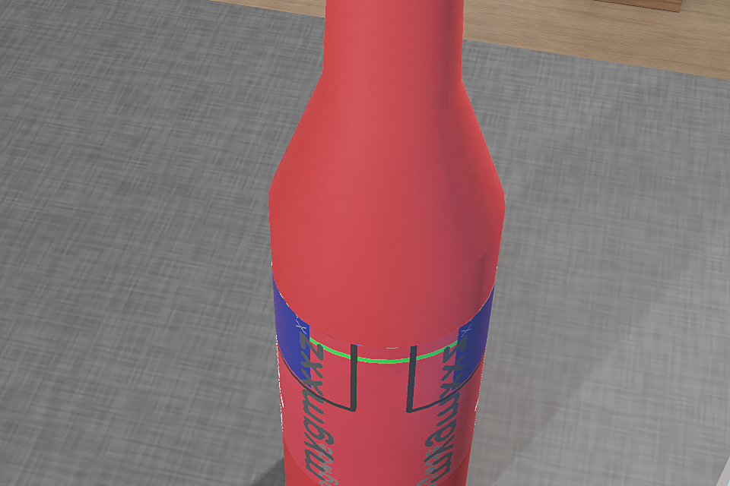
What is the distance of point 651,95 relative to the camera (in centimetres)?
55.1

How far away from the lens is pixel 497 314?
0.47 metres

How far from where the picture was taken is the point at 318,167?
286mm

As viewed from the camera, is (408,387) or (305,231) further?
(408,387)

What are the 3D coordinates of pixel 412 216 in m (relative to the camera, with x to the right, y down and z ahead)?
(0.011, -0.006, 0.284)

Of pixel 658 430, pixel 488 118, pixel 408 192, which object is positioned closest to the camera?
pixel 408 192

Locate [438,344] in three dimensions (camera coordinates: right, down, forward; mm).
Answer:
(19, 26, 314)

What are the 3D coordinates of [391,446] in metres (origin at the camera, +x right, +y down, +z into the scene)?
(0.008, 0.057, 0.344)

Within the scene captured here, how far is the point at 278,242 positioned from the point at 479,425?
0.506ft

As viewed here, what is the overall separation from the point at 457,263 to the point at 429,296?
0.01 meters

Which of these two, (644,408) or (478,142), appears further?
(644,408)

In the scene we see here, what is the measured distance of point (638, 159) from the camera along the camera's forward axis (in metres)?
0.52

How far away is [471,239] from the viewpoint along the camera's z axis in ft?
0.97

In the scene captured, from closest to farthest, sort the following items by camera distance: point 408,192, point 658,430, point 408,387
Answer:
point 408,192 → point 408,387 → point 658,430

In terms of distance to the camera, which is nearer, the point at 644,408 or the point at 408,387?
the point at 408,387

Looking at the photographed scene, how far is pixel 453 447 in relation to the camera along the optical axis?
0.36m

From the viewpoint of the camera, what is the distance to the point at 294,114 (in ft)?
1.77

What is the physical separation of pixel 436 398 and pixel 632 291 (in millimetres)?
166

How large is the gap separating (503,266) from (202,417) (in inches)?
5.18

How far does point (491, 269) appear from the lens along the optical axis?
12.30 inches

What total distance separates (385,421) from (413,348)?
3.3 centimetres

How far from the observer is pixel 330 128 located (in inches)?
11.03

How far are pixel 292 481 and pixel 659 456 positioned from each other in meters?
0.13
